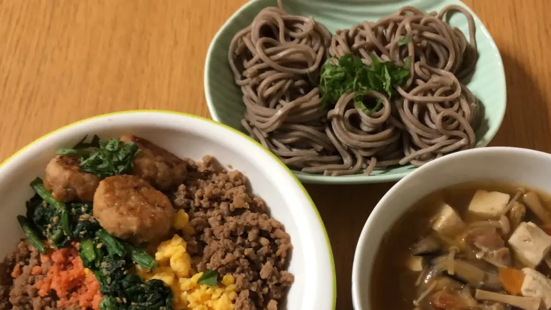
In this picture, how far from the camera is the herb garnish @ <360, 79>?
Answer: 450 millimetres
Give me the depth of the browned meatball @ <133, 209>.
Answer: 352 millimetres
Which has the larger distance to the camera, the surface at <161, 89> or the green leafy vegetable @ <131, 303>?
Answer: the surface at <161, 89>
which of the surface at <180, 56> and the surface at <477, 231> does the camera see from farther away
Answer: the surface at <180, 56>
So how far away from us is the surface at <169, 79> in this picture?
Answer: 457 millimetres
